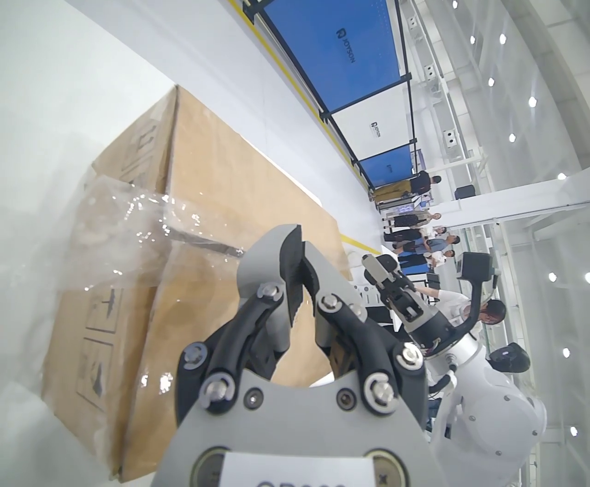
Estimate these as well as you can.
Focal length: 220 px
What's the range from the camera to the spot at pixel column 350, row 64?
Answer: About 223.6 centimetres
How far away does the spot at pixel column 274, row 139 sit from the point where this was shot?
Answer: About 175.0 centimetres
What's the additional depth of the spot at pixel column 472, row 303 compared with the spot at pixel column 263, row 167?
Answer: About 4.2 centimetres
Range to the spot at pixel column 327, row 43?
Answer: About 200.9 centimetres
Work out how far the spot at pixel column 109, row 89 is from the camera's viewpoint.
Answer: About 25.1 centimetres
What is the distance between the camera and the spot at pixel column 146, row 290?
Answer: About 11.2 centimetres
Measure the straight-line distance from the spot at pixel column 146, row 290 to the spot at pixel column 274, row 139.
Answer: About 185.2 centimetres
